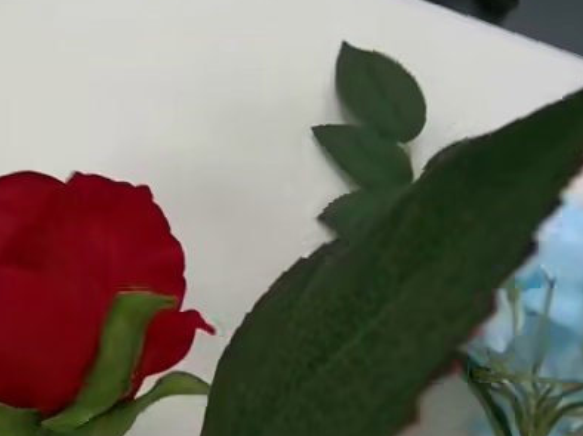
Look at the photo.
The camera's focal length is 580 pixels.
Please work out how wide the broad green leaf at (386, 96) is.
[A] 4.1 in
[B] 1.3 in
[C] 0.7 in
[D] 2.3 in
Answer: [D] 2.3 in
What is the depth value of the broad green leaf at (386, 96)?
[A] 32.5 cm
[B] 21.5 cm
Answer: [A] 32.5 cm
